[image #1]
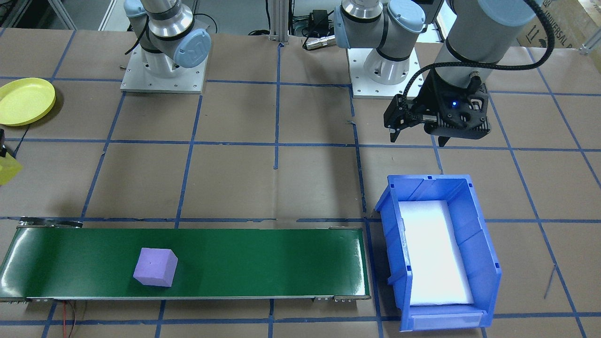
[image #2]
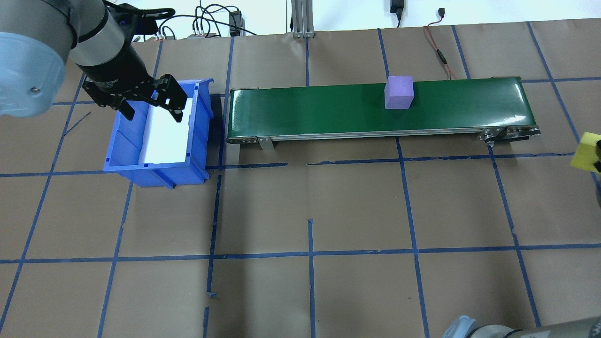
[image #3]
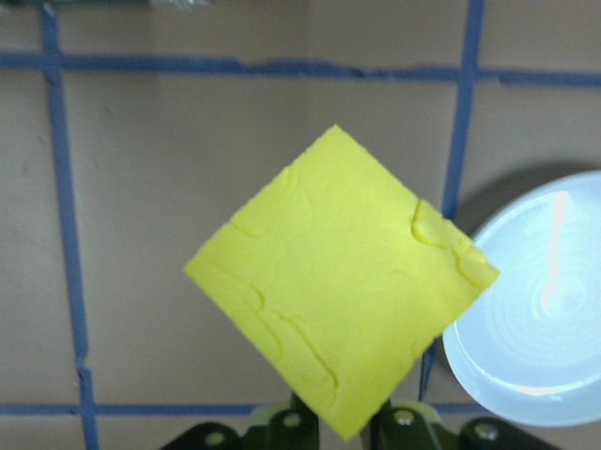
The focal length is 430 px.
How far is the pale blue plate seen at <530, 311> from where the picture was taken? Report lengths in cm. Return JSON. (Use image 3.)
{"result_cm": 30.4}
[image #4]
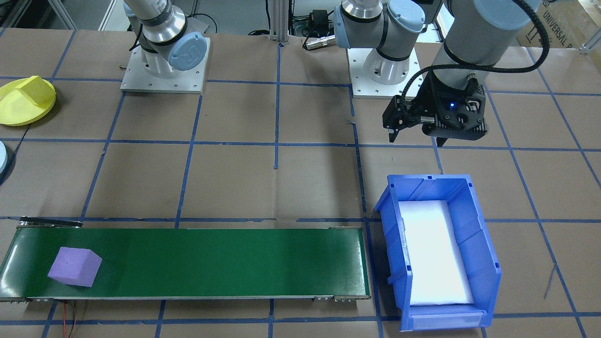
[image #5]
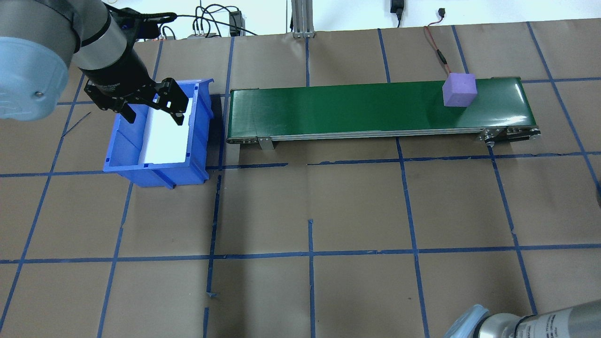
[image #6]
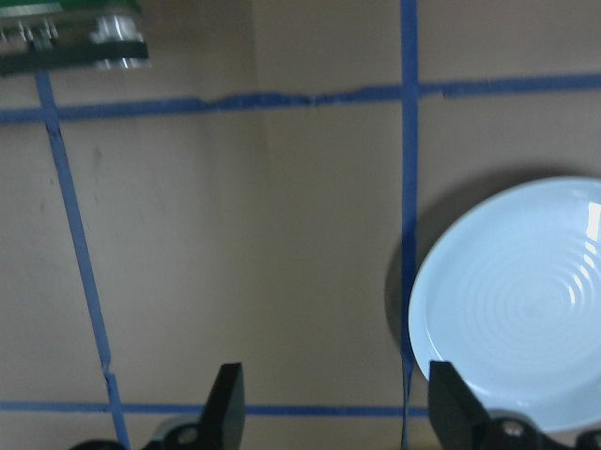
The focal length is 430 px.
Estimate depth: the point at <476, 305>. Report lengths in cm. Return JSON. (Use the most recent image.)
{"result_cm": 31.8}
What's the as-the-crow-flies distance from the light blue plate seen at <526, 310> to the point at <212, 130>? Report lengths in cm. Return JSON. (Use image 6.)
{"result_cm": 25.9}
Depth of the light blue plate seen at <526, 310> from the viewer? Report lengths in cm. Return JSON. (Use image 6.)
{"result_cm": 31.6}
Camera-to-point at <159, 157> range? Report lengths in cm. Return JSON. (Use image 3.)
{"result_cm": 26.6}
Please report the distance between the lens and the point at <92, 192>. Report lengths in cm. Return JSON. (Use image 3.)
{"result_cm": 27.0}
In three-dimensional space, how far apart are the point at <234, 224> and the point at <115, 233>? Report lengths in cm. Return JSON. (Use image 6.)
{"result_cm": 9.1}
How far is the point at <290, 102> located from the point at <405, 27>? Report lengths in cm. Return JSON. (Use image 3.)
{"result_cm": 7.9}
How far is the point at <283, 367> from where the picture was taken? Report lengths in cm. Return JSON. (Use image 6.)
{"result_cm": 35.1}
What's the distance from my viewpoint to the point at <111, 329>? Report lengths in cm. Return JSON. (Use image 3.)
{"result_cm": 29.7}
